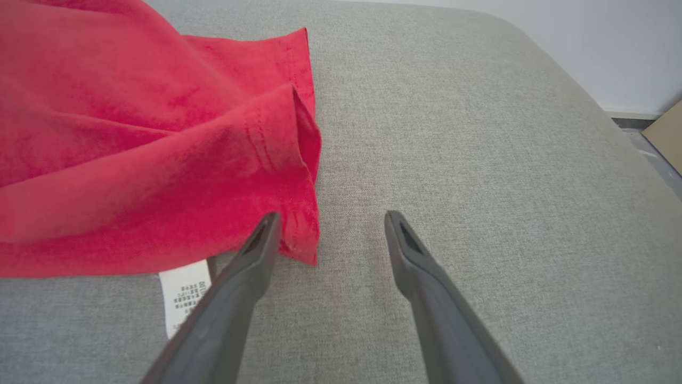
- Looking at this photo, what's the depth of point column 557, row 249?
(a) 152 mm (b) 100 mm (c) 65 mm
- a
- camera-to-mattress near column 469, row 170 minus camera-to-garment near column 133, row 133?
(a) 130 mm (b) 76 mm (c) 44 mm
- c
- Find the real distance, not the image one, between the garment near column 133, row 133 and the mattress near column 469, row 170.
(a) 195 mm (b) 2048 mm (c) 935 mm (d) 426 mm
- a
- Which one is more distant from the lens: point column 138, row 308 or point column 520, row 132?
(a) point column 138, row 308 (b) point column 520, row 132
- b
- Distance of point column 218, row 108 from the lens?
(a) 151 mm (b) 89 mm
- a
